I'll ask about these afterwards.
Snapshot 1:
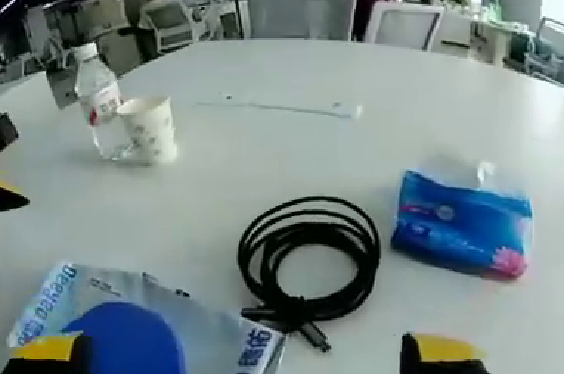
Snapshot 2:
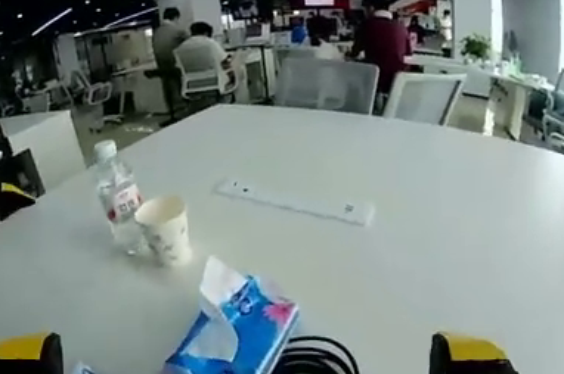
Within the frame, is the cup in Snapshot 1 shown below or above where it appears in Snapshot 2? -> above
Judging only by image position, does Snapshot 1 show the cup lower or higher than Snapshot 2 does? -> higher
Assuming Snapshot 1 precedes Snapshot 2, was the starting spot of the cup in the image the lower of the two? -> no
